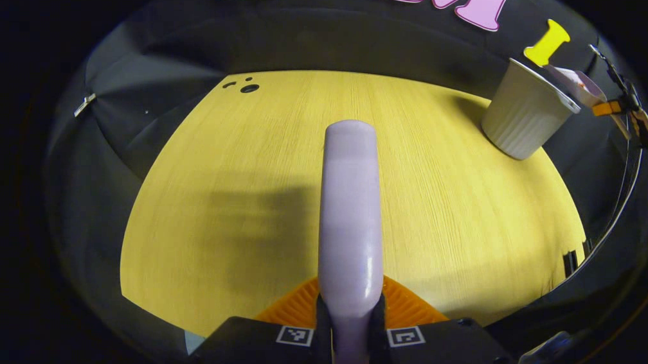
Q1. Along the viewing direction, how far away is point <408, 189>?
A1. about 11.9 inches

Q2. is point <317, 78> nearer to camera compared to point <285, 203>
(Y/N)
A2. N

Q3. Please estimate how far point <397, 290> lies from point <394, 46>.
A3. about 24.2 inches

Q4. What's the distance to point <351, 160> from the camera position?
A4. about 5.2 inches

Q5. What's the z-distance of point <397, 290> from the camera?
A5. about 4.2 inches

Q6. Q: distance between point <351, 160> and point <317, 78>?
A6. about 20.2 inches

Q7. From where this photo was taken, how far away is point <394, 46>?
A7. about 16.8 inches

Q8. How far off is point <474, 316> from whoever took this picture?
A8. about 6.6 inches

